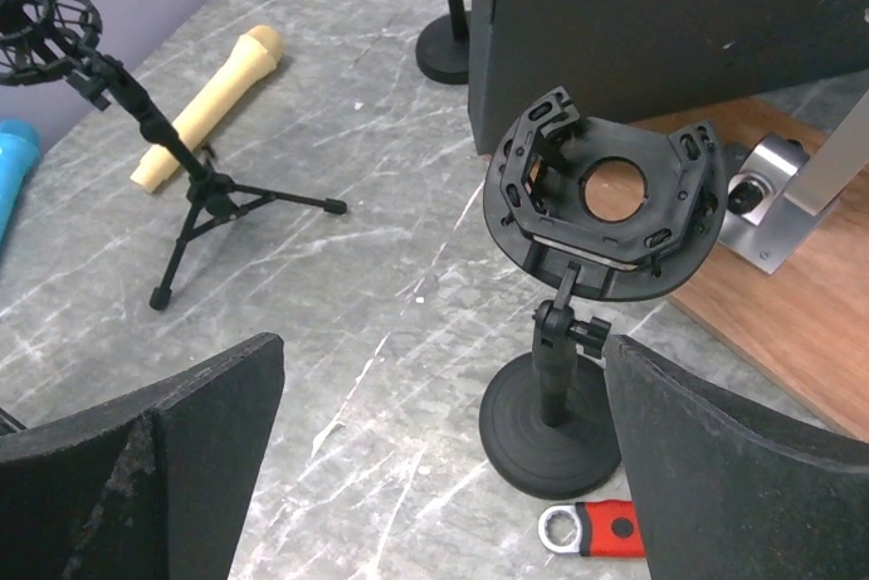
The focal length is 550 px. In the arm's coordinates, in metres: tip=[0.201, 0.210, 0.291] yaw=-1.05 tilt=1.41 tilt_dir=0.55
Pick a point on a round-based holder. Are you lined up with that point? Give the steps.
Round-based holder: at (626, 259)
Going straight down, the gripper lands at: (516, 500)
Error right in the picture ≈ 0.064 m
Error up in the picture ≈ 0.059 m
Picture right, in the arm's axes = (cos(yaw), sin(yaw)) = (cos(-1.05), sin(-1.05)) = (0.498, -0.867)
Picture up, in the arm's axes = (-sin(yaw), cos(yaw)) = (0.867, 0.498)
Move = error right × picture right + error up × picture up = 0.064 × (0.498, -0.867) + 0.059 × (0.867, 0.498) = (0.083, -0.026) m
Goal = tip + move = (0.201, 0.210) + (0.083, -0.026) = (0.284, 0.184) m
Distance to move = √(0.083² + (-0.026)²) = 0.087 m
Lined up (within 0.02 m)? 0.087 ≥ 0.02, so no
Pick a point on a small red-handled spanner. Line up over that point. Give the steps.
Small red-handled spanner: at (605, 520)
Going straight down, the gripper lands at: (516, 500)
Error right in the picture ≈ 0.060 m
Error up in the picture ≈ -0.015 m
Picture right, in the arm's axes = (cos(yaw), sin(yaw)) = (cos(-1.05), sin(-1.05)) = (0.498, -0.867)
Picture up, in the arm's axes = (-sin(yaw), cos(yaw)) = (0.867, 0.498)
Move = error right × picture right + error up × picture up = 0.060 × (0.498, -0.867) + (-0.015) × (0.867, 0.498) = (0.017, -0.059) m
Goal = tip + move = (0.201, 0.210) + (0.017, -0.059) = (0.218, 0.151) m
Distance to move = √(0.017² + (-0.059)²) = 0.061 m
Already lined up (within 0.02 m)? 0.061 ≥ 0.02, so no
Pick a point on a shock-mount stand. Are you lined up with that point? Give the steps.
Shock-mount stand: at (23, 32)
Going straight down, the gripper lands at: (516, 500)
Error right in the picture ≈ -0.319 m
Error up in the picture ≈ 0.281 m
Picture right, in the arm's axes = (cos(yaw), sin(yaw)) = (cos(-1.05), sin(-1.05)) = (0.498, -0.867)
Picture up, in the arm's axes = (-sin(yaw), cos(yaw)) = (0.867, 0.498)
Move = error right × picture right + error up × picture up = -0.319 × (0.498, -0.867) + 0.281 × (0.867, 0.498) = (0.085, 0.417) m
Goal = tip + move = (0.201, 0.210) + (0.085, 0.417) = (0.286, 0.627) m
Distance to move = √(0.085² + 0.417²) = 0.426 m
Lined up (within 0.02 m)? 0.426 ≥ 0.02, so no
